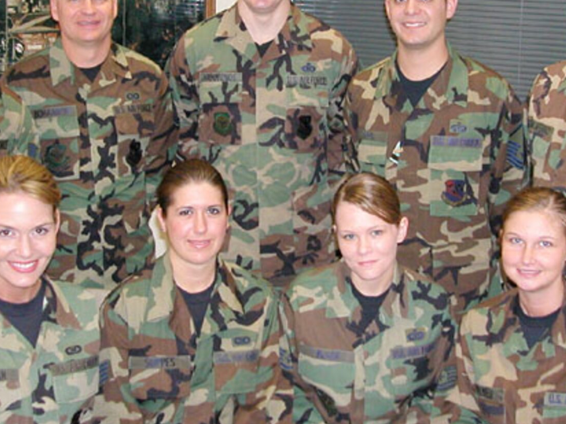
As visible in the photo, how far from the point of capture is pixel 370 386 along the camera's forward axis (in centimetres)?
271

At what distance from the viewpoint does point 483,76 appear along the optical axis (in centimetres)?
335

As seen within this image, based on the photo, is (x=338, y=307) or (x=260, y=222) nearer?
(x=338, y=307)

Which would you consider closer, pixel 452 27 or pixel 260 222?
pixel 260 222

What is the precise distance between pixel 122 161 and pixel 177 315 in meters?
0.98

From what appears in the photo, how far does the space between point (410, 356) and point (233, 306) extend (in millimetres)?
495

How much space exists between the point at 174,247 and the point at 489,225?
1224mm

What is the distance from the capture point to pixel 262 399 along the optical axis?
8.90ft

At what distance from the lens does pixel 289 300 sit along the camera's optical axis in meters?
2.79

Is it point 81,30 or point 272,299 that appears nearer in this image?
point 272,299

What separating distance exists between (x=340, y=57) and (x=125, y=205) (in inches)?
36.3

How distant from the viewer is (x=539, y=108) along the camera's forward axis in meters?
3.28

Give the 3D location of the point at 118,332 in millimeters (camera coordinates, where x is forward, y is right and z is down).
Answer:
(2663, -434, 319)

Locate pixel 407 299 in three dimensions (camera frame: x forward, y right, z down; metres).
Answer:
(2.75, 0.34, 0.24)

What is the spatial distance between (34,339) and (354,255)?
0.86m

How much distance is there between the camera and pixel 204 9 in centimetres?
475

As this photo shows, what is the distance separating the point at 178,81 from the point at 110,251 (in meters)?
0.66

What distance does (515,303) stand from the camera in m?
2.66

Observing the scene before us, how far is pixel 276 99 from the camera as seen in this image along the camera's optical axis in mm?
3548

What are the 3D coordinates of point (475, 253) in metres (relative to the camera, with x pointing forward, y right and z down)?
(3.37, 0.64, 0.14)

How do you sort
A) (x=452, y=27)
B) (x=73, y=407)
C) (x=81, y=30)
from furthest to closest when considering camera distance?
1. (x=452, y=27)
2. (x=81, y=30)
3. (x=73, y=407)

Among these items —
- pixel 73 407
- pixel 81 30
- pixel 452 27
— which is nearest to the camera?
pixel 73 407

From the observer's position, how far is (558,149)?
319cm
